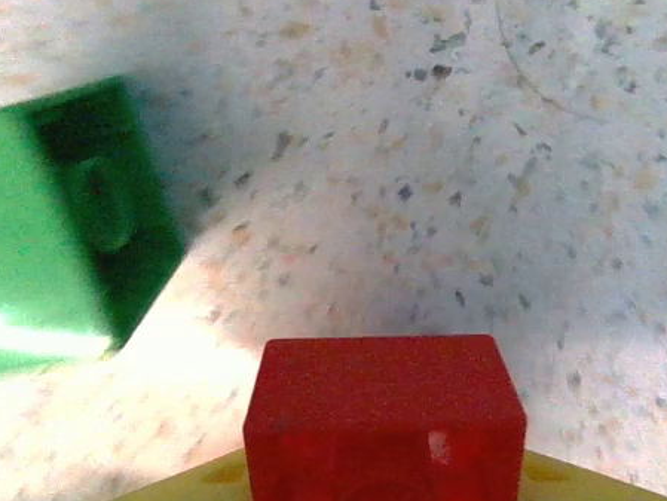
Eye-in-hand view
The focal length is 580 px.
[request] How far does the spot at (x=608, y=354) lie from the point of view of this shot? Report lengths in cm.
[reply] 10.9
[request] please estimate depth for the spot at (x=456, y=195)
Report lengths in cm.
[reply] 9.8
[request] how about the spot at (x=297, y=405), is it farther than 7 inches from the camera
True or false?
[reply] false
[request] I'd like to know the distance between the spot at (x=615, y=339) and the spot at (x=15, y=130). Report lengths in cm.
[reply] 10.2
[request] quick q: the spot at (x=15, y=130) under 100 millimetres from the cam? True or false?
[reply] true
